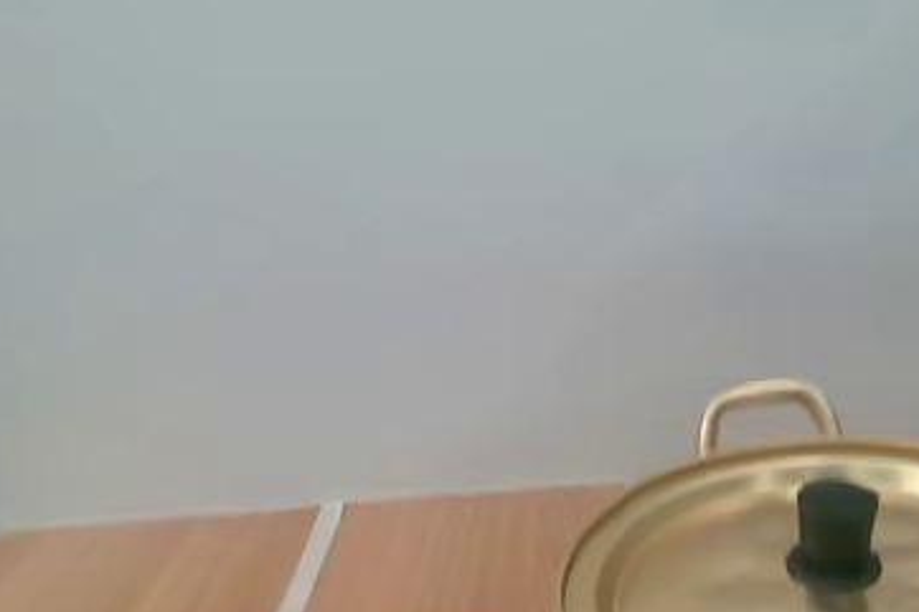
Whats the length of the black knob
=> roughly 1.3 inches
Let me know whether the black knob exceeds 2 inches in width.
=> no
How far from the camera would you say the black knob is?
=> roughly 10.9 inches
